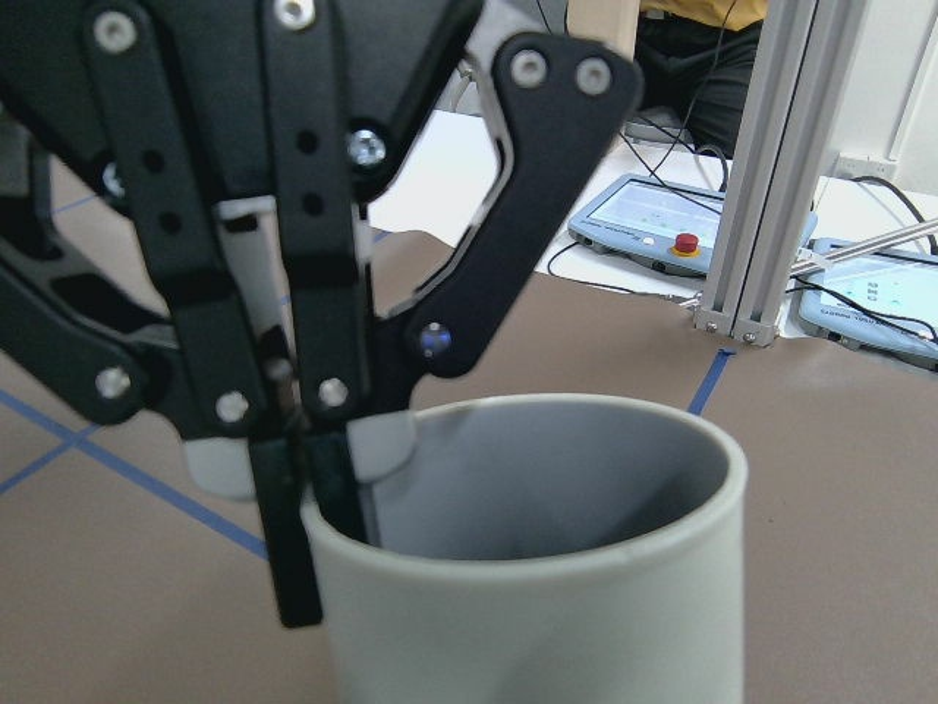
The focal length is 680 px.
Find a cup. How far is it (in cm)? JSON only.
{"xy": [554, 563], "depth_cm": 9.9}
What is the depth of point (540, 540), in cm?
17.0
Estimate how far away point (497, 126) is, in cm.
11.2
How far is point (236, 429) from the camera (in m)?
0.115
